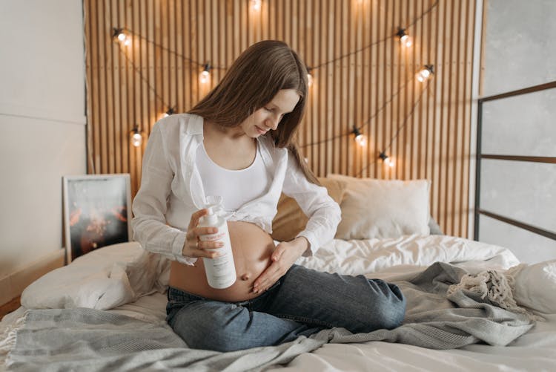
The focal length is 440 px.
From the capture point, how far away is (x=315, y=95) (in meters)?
3.53

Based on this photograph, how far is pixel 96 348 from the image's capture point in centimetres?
132

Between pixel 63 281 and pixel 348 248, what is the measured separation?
5.03ft

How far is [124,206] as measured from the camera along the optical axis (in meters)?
3.47

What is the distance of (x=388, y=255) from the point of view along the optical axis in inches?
96.0

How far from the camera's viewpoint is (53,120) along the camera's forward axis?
9.81 feet

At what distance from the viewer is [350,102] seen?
357cm

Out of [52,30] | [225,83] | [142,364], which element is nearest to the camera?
[142,364]

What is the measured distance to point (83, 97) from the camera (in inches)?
137

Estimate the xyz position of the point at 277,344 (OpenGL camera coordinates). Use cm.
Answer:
(0, -50, -142)

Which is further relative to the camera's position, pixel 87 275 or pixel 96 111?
pixel 96 111

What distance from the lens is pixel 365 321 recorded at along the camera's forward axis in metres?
1.47

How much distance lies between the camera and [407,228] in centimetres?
297

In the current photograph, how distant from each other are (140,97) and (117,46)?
0.43m

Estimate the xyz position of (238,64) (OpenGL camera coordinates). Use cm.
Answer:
(-14, 44, -160)

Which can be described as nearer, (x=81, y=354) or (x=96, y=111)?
(x=81, y=354)

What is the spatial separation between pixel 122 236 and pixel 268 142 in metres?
2.07

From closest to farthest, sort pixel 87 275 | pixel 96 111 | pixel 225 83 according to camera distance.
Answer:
pixel 225 83 → pixel 87 275 → pixel 96 111

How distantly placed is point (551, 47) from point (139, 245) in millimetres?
3363

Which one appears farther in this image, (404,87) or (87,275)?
(404,87)

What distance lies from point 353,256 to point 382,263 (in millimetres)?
183

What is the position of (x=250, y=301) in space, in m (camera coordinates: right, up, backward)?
(-0.10, -0.40, -1.55)

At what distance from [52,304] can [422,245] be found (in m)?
1.94
